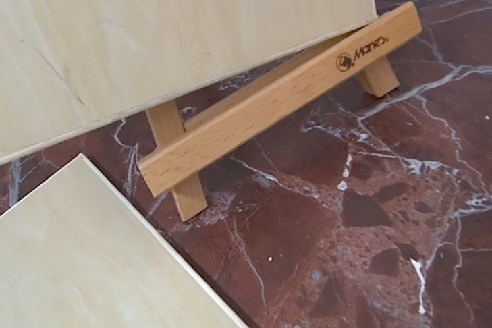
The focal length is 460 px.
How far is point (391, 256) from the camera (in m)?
0.236
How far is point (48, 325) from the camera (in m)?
0.263
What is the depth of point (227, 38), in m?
0.253
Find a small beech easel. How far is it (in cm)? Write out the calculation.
Location: (280, 100)
Endpoints: (145, 180), (415, 9)
Size in pixels = sqrt((415 - 145)^2 + (180 - 9)^2) = 320 px
Actual size: about 19.3 cm
Depth = focal length * actual size / size in pixels = 460 * 19.3 / 320 = 27.7 cm
